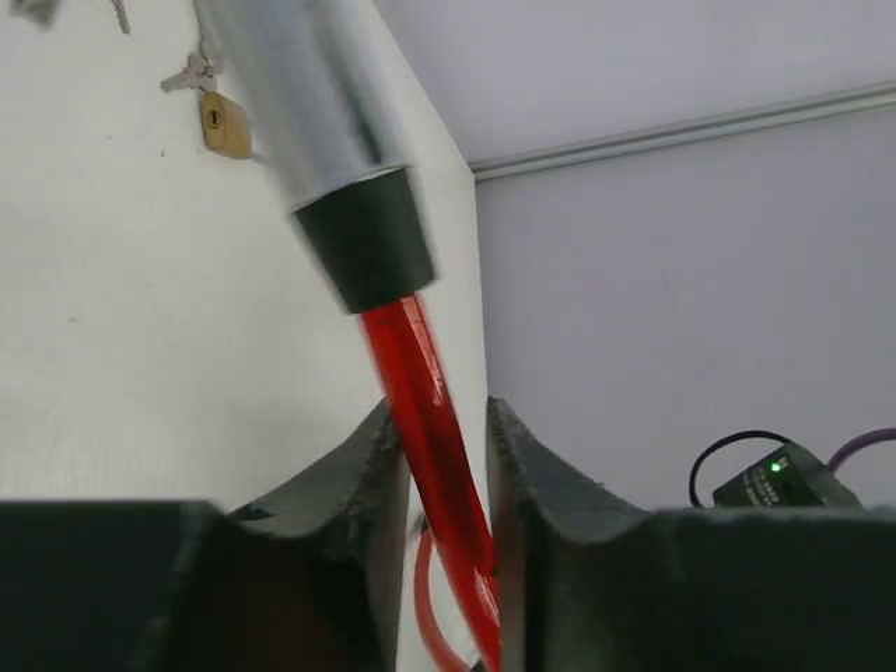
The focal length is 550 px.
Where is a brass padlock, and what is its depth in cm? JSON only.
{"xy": [226, 122], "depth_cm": 29.6}
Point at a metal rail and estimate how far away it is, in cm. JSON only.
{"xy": [623, 146], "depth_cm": 88.2}
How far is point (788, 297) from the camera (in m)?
0.784
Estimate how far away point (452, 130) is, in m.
0.845
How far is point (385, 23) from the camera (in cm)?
61.5
